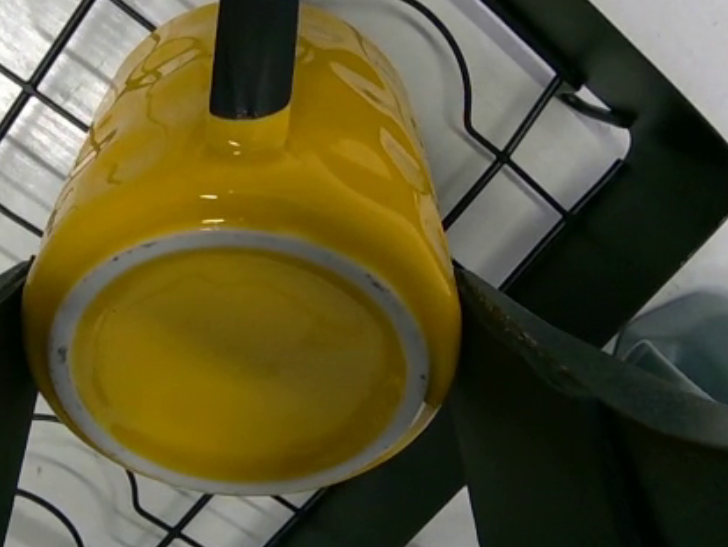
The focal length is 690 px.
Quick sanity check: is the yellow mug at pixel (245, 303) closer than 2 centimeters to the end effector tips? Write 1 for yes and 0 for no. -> 0
